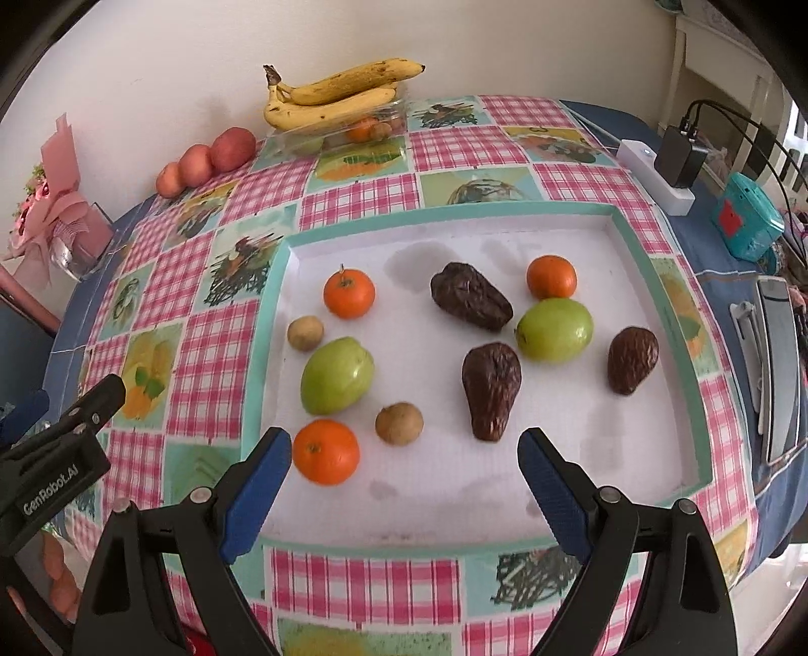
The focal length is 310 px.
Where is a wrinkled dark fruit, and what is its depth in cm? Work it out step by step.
Location: (492, 370)
Opposite edges: (485, 344), (503, 433)
Apparent span = sqrt((503 - 485)^2 + (433 - 344)^2) = 91 px
True span ≈ 5.0 cm
Distance from the camera = focal length * true span / apparent span = 310 * 5.0 / 91 = 17.0 cm
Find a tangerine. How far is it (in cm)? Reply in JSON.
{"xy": [326, 447], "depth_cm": 15.6}
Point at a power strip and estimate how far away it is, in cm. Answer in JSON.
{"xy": [635, 156], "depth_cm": 23.8}
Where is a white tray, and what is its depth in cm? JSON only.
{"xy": [450, 490], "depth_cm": 16.5}
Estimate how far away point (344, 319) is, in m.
0.224
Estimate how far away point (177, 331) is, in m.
0.261
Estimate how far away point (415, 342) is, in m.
0.208
